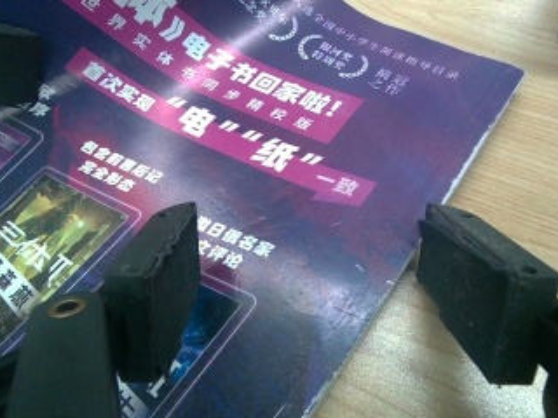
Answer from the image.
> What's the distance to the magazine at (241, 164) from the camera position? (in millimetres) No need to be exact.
about 112 mm
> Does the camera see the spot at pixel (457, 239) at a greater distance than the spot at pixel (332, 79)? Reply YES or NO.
NO
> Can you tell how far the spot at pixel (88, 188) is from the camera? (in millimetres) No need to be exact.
about 112 mm
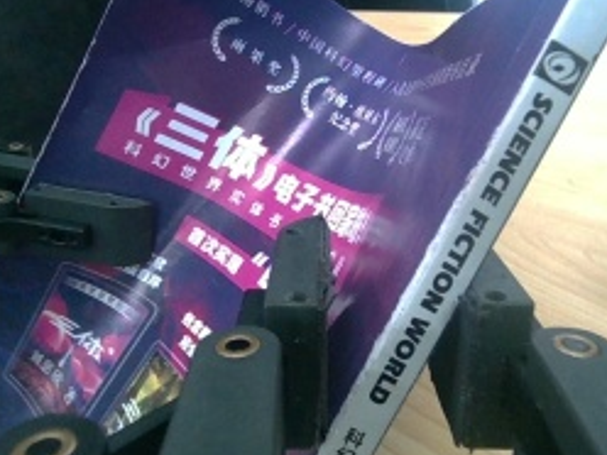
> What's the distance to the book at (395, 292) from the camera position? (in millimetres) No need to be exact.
about 75 mm
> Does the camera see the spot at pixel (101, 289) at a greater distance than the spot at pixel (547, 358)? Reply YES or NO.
YES
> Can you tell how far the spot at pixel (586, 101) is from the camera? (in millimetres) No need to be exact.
about 343 mm
